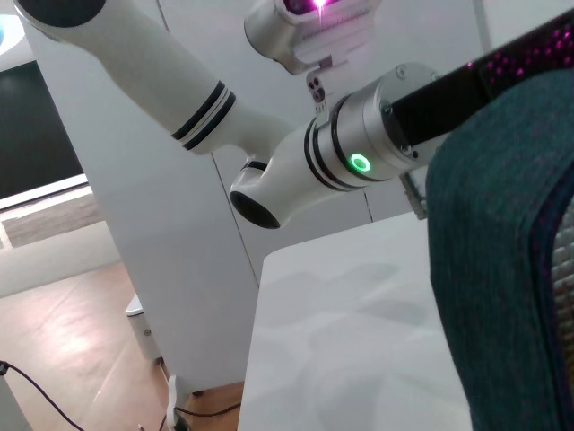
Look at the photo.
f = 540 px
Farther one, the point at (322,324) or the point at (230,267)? The point at (230,267)
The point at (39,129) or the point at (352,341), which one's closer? The point at (352,341)
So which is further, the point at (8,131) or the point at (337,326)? The point at (8,131)
